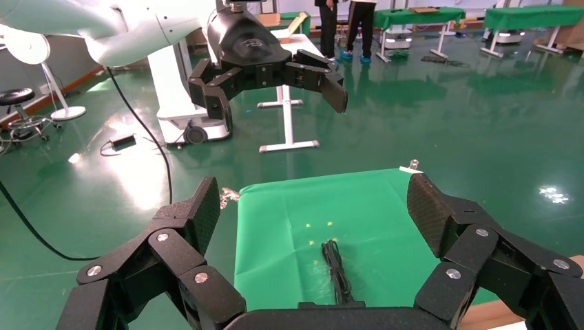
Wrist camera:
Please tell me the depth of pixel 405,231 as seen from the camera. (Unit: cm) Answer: 79.0
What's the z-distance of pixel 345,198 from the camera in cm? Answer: 91.2
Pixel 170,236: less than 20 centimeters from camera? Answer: Yes
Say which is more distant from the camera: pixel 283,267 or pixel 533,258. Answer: pixel 283,267
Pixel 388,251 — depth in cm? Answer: 73.2
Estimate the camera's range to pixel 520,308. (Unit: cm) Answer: 9.6
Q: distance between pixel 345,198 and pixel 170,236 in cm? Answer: 83.8
